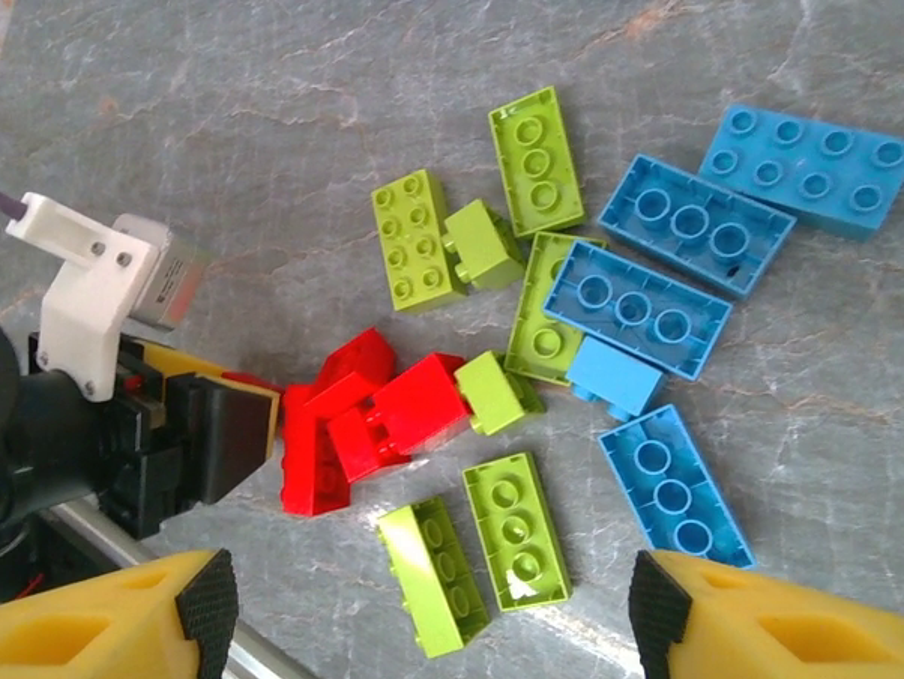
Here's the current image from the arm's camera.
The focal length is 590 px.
Using the usual image convention with the origin at the top-left corner, which has a smaller row index: the lime brick at (445, 607) or the studs-up brick at (835, 176)?
Answer:
the studs-up brick
If someone crossed the studs-up brick at (835, 176) over to the gripper's opposite side, would it move right or left as seen by the camera?
Answer:
left
If pixels are streamed from the bottom row upward, does the lime brick at (445, 607) arrive after the light blue brick at (674, 217)?
Answer:
no
If you traced a finger across the picture starting from its left side, would it hit the studs-up brick at (835, 176) after the lime brick at (445, 607)?
Answer:
yes
Nudge the light blue brick at (674, 217) a little leftward in the picture: are the lime brick at (445, 607) and the light blue brick at (674, 217) then further apart or closer together?
Answer:
closer together
